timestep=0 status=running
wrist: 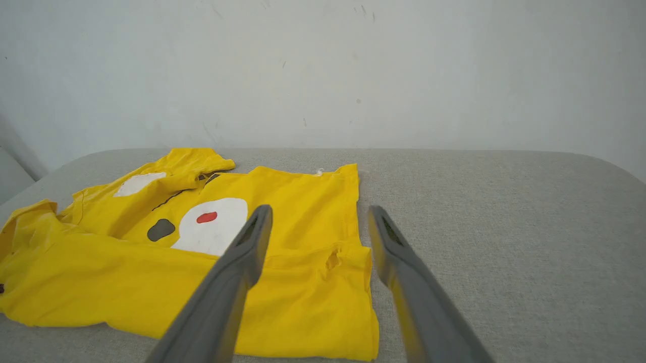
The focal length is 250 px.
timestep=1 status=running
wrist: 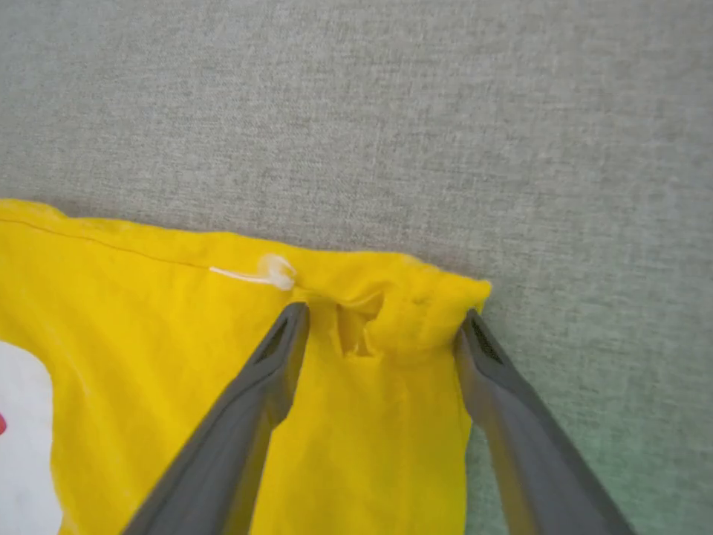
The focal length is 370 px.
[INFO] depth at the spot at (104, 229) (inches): 5.4
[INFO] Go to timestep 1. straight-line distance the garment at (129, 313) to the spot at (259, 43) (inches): 4.3
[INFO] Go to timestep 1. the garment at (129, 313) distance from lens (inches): 5.2
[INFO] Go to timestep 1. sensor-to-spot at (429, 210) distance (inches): 4.2
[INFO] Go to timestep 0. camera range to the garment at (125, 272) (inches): 9.4
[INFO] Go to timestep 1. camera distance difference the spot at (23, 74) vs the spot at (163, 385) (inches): 2.4
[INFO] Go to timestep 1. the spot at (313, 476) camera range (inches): 4.1
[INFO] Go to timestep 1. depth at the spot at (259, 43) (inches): 5.4
